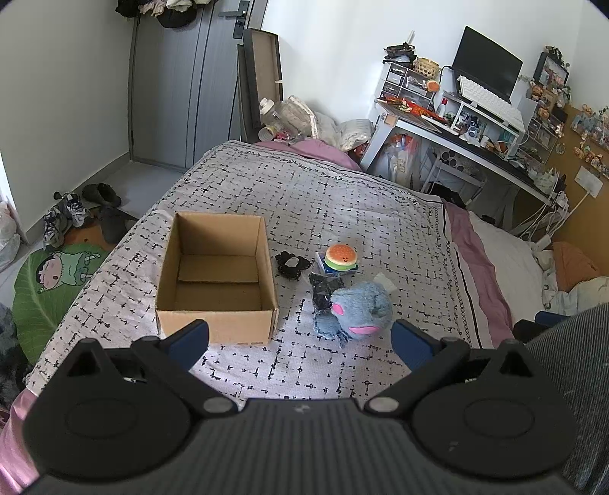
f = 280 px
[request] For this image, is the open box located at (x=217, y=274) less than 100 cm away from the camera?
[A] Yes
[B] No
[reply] [A]
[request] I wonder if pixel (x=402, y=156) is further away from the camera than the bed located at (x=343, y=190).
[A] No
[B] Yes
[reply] [B]
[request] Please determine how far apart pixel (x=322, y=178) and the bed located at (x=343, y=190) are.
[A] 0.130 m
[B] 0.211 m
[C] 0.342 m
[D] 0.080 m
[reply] [D]
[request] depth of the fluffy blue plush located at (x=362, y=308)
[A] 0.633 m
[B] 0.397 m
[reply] [B]
